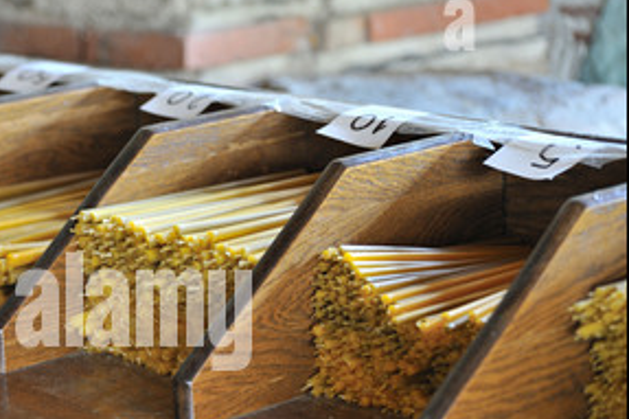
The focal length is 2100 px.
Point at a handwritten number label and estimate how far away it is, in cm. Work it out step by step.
Position in the image: (369, 126)
Edge pixels: (318, 132), (417, 115)
Size in pixels = √((417 − 318)² + (132 − 115)²) = 100 px
True size ≈ 7.3 cm
Depth = focal length × true size / size in pixels = 2100 × 7.3 / 100 = 153.3 cm
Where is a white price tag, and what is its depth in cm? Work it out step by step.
Position in the image: (540, 156)
Edge pixels: (487, 161), (595, 152)
Size in pixels = √((595 − 487)² + (161 − 152)²) = 108 px
True size ≈ 7.2 cm
Depth = focal length × true size / size in pixels = 2100 × 7.2 / 108 = 140.0 cm
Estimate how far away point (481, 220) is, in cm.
147.6
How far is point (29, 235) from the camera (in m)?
1.59
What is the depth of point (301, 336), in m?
1.43
